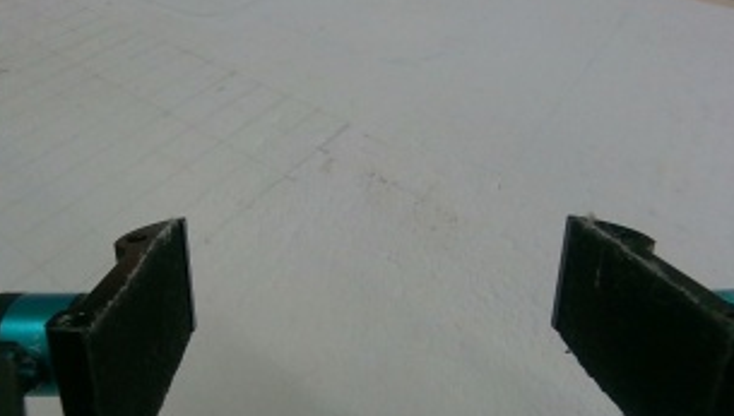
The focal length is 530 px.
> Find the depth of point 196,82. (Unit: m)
The depth of point 196,82 is 0.277m.
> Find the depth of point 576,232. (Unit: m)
The depth of point 576,232 is 0.099m.
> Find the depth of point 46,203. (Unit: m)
The depth of point 46,203 is 0.207m.
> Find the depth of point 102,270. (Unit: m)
The depth of point 102,270 is 0.184m.
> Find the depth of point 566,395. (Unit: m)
The depth of point 566,395 is 0.164m.
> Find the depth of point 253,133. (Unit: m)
The depth of point 253,133 is 0.248m.
